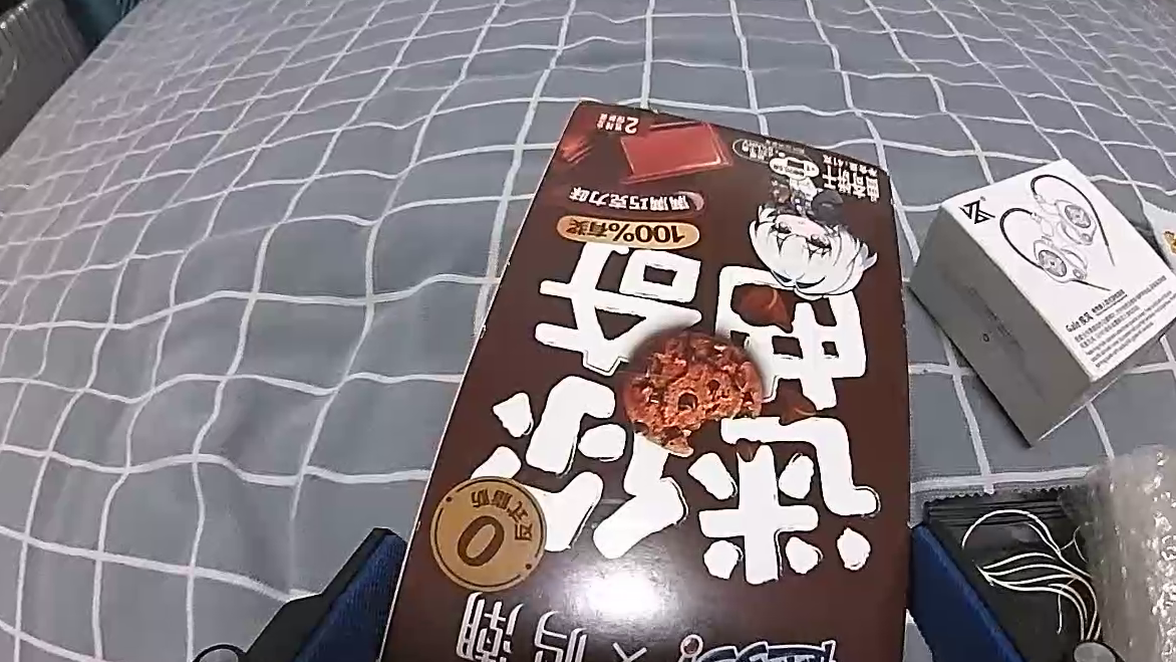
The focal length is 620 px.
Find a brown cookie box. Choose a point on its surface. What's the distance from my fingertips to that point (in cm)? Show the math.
Where the fingertips would meet: at (652, 530), depth: about 13.1 cm
Brown cookie box: at (659, 434), depth: about 11.3 cm
Ahead = object depth - fingertip depth = 11.3 - 13.1 = -1.8 cm
Right of the fingertips: about 0.1 cm
Down from the fingertips: about -2.3 cm
Total distance = sqrt(ahead^2 + right^2 + down^2) = sqrt((-1.8)^2 + 0.1^2 + (-2.3)^2) = 2.9 cm
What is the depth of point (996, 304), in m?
0.156
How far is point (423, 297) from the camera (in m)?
0.194
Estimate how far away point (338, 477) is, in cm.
15.6
